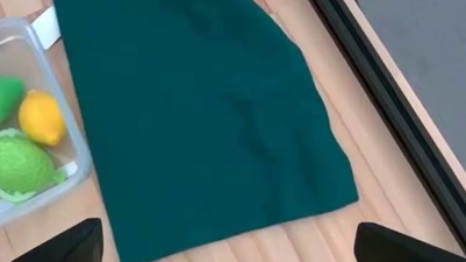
(1) how far in front of the tool tip is the dark green cloth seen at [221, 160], along the approach
Use cm. Format: JSON
Solution: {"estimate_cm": 24.6}
(2) Looking at the gripper, is the yellow toy off to its left or its right? Format: JSON
Solution: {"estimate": "left"}
(3) What forward advance puts the fingertips level with the yellow toy? Use cm. Format: JSON
Solution: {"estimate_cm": 24.2}
(4) So if I just push forward from here, do I pass within 3 centimetres of the dark green cloth? Format: JSON
Solution: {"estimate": false}
